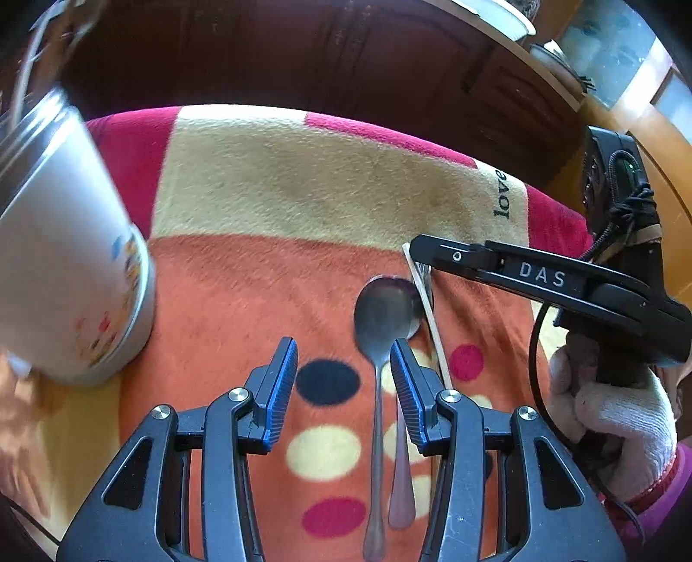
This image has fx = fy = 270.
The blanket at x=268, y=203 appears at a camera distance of 6 inches.
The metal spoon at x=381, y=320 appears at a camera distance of 6 inches.
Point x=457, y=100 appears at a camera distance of 27 inches.
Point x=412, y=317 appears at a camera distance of 6 inches.
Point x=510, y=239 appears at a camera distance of 9 inches.
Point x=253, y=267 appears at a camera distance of 6 inches.
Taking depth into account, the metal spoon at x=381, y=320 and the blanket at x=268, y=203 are 4 inches apart.
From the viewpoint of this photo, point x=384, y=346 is 6 inches away.
